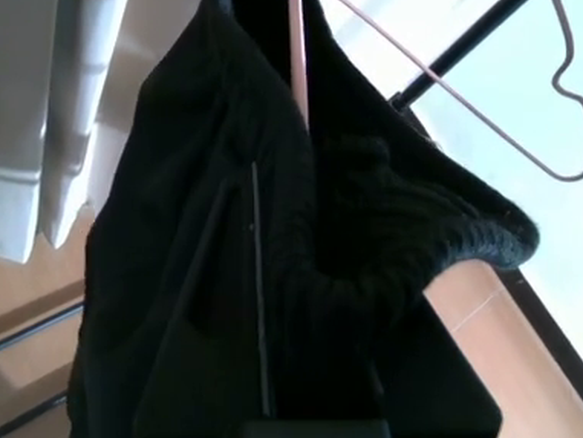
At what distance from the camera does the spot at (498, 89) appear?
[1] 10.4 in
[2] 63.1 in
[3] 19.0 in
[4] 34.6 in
[2] 63.1 in
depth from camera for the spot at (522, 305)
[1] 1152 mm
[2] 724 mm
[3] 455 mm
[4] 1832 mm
[4] 1832 mm
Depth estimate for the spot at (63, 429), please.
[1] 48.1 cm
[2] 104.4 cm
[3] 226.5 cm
[2] 104.4 cm
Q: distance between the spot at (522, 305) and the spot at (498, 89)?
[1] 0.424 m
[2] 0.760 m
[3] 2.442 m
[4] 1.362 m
[2] 0.760 m
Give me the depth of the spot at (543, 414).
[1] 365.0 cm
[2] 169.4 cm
[2] 169.4 cm
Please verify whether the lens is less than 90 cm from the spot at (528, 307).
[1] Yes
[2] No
[2] No
